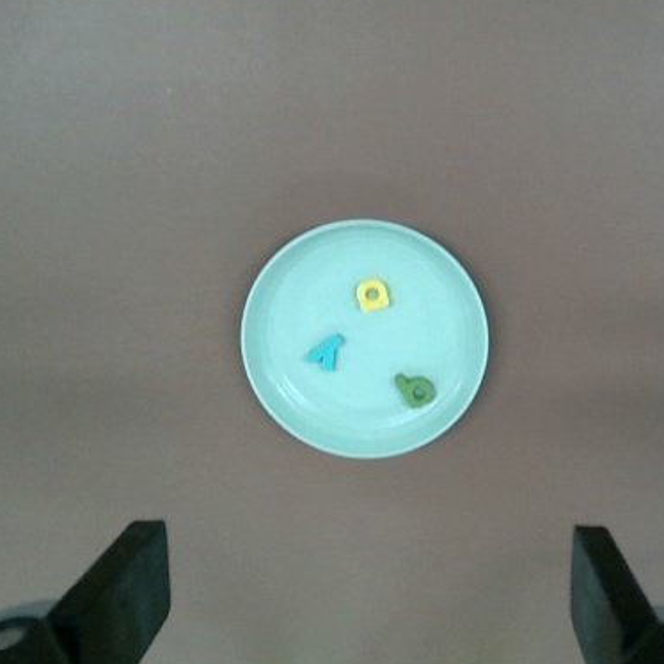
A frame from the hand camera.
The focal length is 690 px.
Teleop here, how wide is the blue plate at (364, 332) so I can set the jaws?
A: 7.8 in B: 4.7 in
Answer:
A
